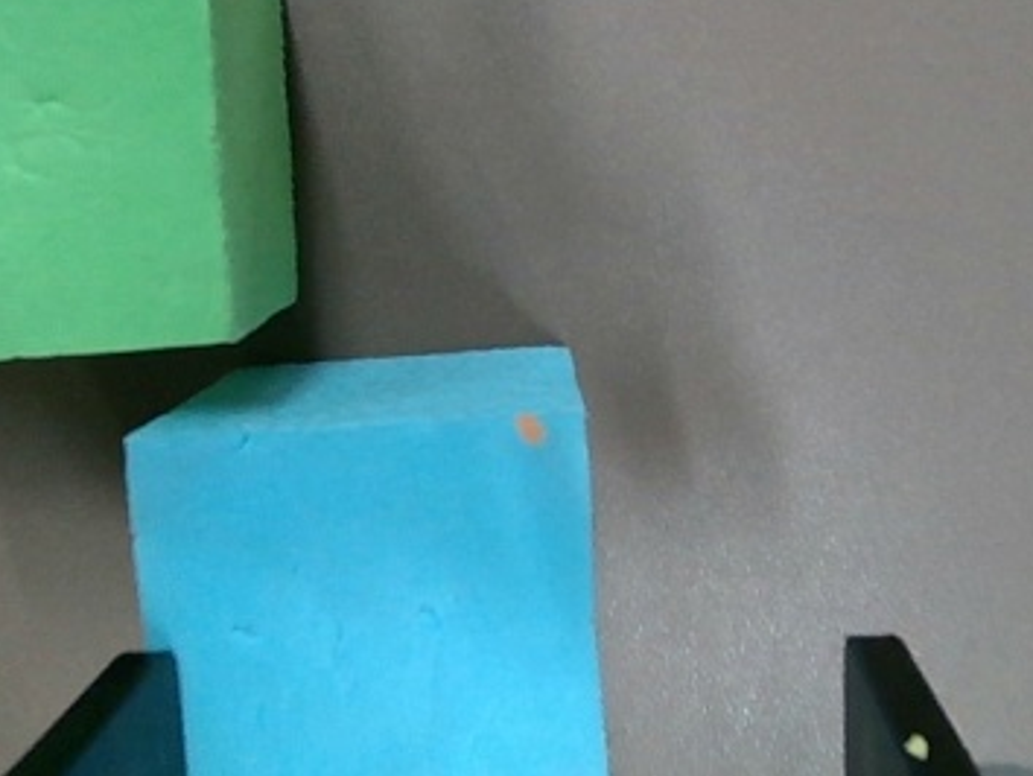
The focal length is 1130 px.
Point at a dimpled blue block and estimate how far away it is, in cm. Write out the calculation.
Location: (360, 529)
Opposite edges: (150, 642), (589, 604)
Size in the image = √((589 - 150)² + (642 - 604)²) = 441 px
Actual size ≈ 5.6 cm
Distance from the camera = focal length × actual size / size in the image = 1130 × 5.6 / 441 = 14.3 cm
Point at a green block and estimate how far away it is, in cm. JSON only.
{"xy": [4, 80], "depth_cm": 13.8}
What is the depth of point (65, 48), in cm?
13.8
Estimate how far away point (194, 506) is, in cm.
14.1
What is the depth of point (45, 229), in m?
0.139
